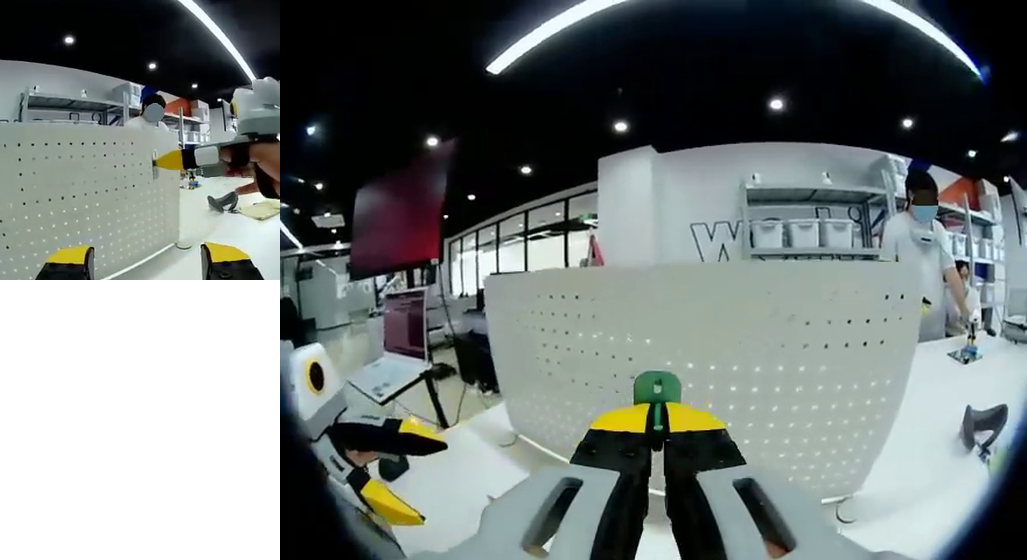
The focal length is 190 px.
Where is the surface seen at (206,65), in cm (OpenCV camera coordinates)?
(147.9, -172.0, 377.6)

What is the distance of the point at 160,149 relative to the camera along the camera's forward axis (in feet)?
1.685

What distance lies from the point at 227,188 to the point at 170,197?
0.995 meters

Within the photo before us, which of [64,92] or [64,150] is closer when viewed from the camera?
[64,150]

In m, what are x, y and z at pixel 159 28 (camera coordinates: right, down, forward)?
(0.305, -1.811, 2.572)

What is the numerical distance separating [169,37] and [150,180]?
3.068m

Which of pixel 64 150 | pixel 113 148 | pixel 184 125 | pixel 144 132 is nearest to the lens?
pixel 64 150

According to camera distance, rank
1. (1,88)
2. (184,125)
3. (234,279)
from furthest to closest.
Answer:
(184,125) → (1,88) → (234,279)

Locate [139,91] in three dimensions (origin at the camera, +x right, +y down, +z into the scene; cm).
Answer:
(-1.8, -86.9, 320.2)

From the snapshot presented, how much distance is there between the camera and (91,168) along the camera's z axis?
14.31 inches

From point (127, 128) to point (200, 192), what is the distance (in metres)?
1.039

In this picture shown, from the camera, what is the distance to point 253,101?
7.37 inches

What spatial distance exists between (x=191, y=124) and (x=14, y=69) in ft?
13.418

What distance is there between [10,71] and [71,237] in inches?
113.29

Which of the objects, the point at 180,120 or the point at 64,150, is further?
the point at 180,120

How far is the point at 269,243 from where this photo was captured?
0.419 metres

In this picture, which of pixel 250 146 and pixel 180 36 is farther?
pixel 180 36

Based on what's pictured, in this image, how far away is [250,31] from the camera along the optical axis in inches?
90.90

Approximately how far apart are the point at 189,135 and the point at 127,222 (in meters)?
3.835

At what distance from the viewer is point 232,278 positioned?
0.056 meters

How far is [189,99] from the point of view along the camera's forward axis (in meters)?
5.037

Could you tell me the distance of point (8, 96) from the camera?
2.125m

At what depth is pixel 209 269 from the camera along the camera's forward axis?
2.67 inches
